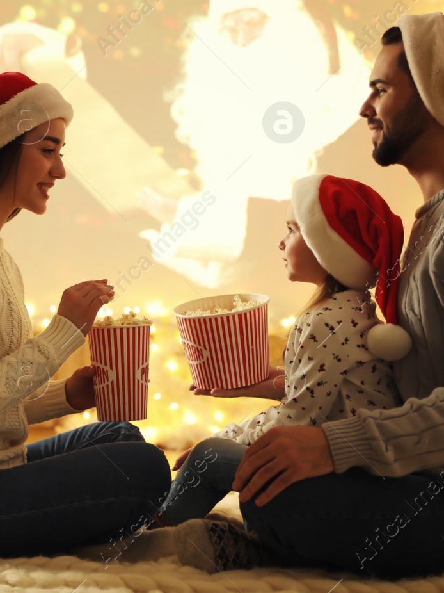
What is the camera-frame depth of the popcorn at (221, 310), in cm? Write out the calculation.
Edges: (185, 316), (254, 299)
True span across the view ≈ 15.4 cm
Span in the image = √((254 - 185)² + (316 - 299)²) = 71 px
Focal length ≈ 760 px
Depth = focal length × true span / span in the image = 760 × 15.4 / 71 = 164.8 cm
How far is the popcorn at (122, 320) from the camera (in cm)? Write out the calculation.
Edges: (93, 323), (151, 320)
True span across the view ≈ 12.0 cm
Span in the image = √((151 - 93)² + (323 - 320)²) = 58 px
Depth = focal length × true span / span in the image = 760 × 12.0 / 58 = 157.2 cm
